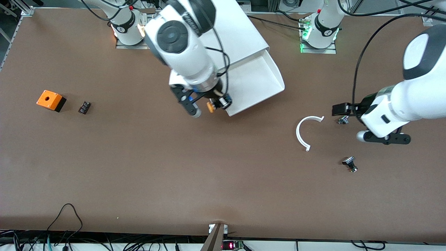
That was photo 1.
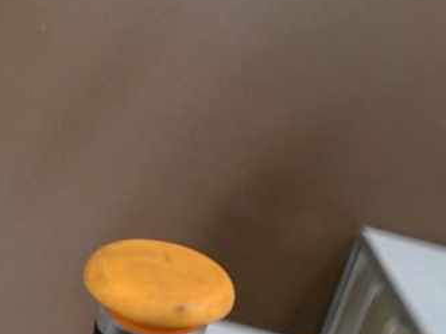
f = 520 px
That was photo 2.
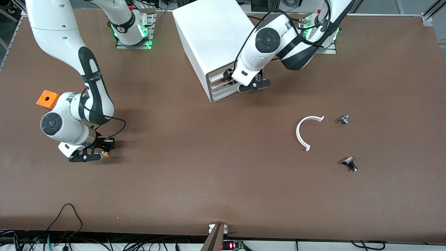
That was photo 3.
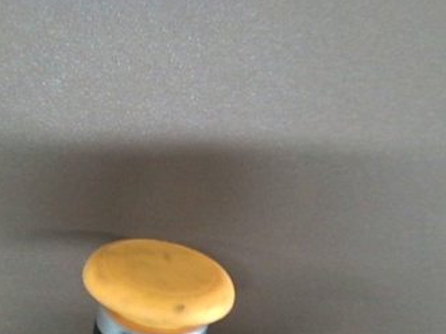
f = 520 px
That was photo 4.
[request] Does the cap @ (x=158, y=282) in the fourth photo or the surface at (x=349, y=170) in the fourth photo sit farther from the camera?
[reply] surface at (x=349, y=170) in the fourth photo
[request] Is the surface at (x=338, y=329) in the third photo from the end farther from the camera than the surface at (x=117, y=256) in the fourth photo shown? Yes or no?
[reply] Yes.
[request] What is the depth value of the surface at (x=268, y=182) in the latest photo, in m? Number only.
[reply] 0.159
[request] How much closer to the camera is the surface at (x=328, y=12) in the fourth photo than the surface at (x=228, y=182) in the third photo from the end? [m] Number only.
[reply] 0.319
